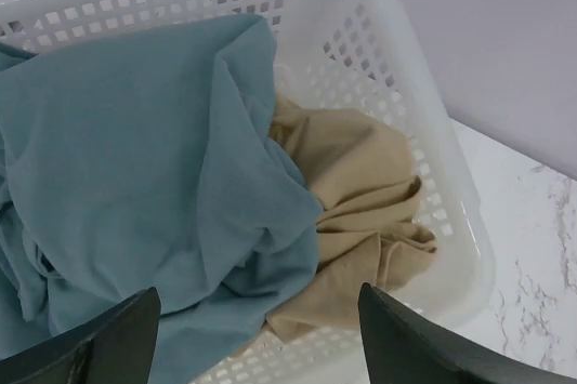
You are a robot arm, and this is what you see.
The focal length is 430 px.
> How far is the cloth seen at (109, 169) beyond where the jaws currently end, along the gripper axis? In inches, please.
3.6 inches or so.
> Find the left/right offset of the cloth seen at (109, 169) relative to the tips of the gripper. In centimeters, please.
About 7.7 centimeters to the left, I think.
